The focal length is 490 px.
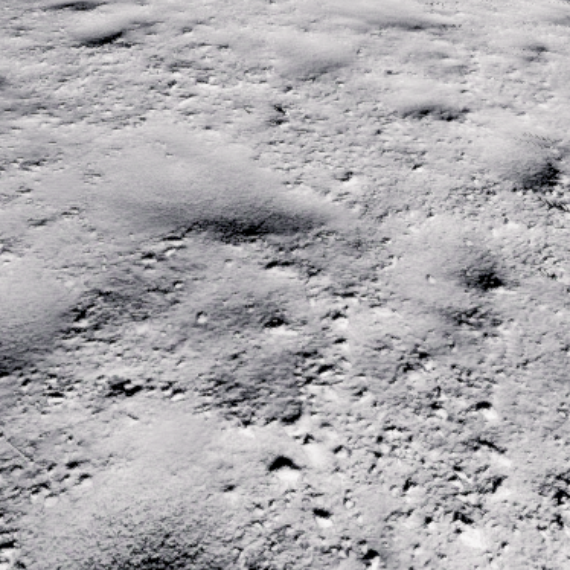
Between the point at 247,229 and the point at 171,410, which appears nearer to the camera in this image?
the point at 171,410

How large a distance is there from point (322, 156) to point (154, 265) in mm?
1698

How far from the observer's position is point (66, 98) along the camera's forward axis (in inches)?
149

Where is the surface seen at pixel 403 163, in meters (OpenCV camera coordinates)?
(0.86, -0.91, 3.69)

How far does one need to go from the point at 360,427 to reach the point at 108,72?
3737mm

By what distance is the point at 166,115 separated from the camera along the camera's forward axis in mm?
3778

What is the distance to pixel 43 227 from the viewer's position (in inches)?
102

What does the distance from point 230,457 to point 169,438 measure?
0.79 ft

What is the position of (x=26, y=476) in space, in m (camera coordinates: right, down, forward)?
(-0.91, 0.67, 1.68)

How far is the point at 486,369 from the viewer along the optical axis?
8.02 feet

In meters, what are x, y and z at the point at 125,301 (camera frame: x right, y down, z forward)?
(-0.79, 0.08, 2.33)

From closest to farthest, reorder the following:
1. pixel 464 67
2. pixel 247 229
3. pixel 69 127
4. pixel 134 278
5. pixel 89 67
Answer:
pixel 134 278
pixel 247 229
pixel 69 127
pixel 89 67
pixel 464 67

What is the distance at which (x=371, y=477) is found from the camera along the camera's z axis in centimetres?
195

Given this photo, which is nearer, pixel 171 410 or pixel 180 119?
pixel 171 410

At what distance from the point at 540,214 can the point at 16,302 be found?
3.27 meters

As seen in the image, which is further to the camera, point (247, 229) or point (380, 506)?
point (247, 229)

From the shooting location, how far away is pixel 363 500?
6.19ft

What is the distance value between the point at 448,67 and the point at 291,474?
4557mm

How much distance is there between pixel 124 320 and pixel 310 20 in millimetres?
4535

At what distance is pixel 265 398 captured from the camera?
2097 millimetres

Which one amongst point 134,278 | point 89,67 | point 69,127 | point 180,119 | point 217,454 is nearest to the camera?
point 217,454

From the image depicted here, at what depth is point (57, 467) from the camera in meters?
1.73

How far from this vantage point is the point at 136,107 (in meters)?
3.80
